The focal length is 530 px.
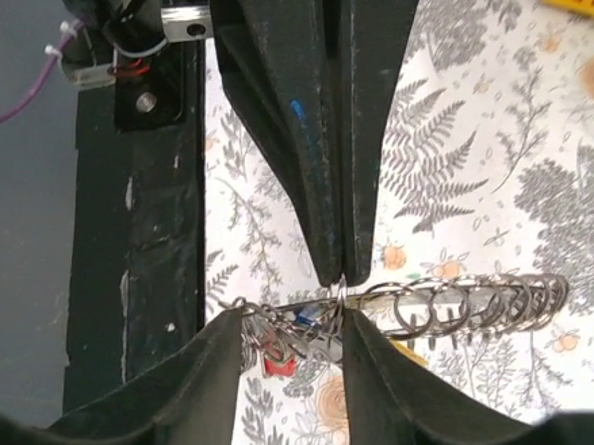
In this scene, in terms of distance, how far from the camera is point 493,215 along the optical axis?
409 mm

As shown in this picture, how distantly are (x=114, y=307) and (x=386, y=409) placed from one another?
0.409 m

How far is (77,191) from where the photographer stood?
495mm

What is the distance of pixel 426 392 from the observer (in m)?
0.085

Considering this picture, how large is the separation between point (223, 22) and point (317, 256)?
2.78 inches

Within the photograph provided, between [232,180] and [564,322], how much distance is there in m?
0.284

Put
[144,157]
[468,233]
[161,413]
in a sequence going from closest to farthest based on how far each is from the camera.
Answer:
[161,413]
[468,233]
[144,157]

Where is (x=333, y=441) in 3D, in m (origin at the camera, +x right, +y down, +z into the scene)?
(0.027, 0.160, 0.378)

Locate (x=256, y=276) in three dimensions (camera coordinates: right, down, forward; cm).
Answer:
(-3.3, 4.4, 43.2)

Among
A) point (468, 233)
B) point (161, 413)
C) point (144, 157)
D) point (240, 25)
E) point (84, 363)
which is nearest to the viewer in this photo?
point (161, 413)

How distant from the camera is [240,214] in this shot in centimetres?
45.3

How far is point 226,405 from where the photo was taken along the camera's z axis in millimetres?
119

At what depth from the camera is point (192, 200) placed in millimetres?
467

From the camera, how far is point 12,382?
1.477 ft

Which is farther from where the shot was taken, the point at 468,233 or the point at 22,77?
the point at 22,77

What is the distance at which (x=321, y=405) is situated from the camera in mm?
389

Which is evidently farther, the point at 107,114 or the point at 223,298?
the point at 107,114

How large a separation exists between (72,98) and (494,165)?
0.404 metres

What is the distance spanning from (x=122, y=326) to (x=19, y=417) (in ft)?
0.386

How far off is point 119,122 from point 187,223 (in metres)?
0.129

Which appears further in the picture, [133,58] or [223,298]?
[133,58]

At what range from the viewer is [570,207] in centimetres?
39.8

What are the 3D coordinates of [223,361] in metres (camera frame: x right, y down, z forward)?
(-0.016, 0.031, 0.115)
